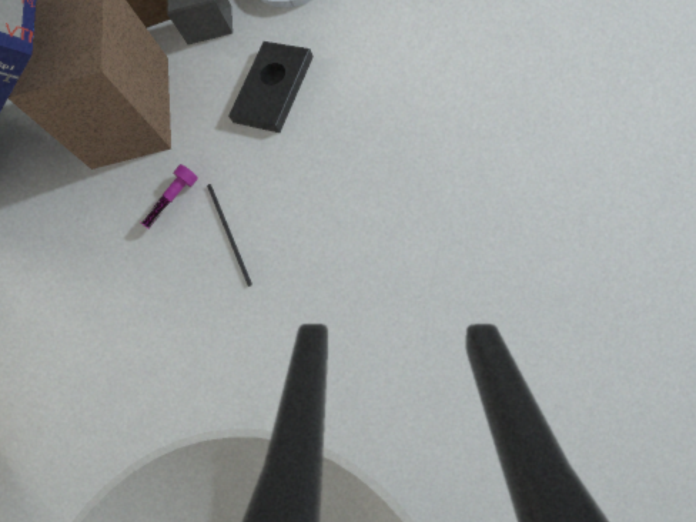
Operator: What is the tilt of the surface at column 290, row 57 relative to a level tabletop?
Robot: 1 deg
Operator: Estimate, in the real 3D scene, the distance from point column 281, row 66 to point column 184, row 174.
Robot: 100 millimeters
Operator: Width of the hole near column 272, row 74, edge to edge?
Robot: 18 millimeters
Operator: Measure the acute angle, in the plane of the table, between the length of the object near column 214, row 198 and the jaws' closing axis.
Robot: 65 deg
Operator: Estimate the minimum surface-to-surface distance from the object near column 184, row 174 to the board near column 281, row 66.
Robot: 45 millimeters
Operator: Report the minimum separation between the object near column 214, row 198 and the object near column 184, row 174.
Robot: 7 millimeters
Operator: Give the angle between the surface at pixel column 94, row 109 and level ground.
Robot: 90 deg
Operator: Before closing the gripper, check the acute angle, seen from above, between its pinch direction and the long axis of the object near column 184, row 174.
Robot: 53 deg
